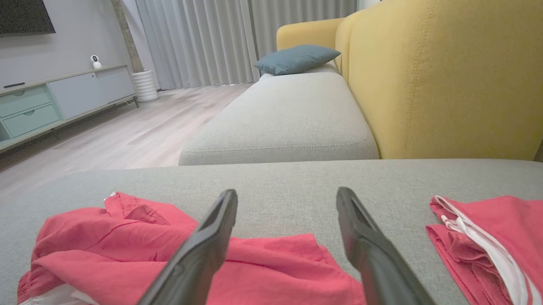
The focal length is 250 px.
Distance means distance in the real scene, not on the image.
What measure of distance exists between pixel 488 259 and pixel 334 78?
4.293 feet

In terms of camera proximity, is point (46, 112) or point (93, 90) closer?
point (46, 112)

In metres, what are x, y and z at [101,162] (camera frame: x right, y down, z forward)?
(-1.090, 0.065, 1.619)

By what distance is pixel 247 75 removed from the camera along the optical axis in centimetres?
386.9

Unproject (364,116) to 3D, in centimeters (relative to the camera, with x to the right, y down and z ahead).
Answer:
(32.8, -12.6, 86.9)

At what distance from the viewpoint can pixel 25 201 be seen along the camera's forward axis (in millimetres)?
468

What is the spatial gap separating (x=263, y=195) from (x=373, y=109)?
53.8 centimetres

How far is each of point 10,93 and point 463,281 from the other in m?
2.68

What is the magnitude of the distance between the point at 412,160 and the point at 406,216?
192mm

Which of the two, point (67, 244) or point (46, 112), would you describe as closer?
point (67, 244)

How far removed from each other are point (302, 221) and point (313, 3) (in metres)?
3.71

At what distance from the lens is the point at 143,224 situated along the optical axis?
223 mm

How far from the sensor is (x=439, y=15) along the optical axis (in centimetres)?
43.6

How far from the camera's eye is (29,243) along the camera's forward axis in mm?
337

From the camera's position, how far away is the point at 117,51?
10.656ft

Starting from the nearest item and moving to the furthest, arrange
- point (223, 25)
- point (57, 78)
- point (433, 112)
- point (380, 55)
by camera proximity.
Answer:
point (433, 112)
point (380, 55)
point (57, 78)
point (223, 25)

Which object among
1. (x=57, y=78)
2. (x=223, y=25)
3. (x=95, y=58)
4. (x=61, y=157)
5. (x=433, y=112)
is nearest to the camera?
(x=433, y=112)

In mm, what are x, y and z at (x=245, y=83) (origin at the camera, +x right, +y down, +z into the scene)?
(-398, -1052, 3909)

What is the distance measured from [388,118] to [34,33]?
302.1cm

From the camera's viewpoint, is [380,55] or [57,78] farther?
[57,78]

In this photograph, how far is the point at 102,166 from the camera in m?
1.57

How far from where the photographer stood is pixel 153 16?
3733 millimetres

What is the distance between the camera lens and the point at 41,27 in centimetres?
228.9
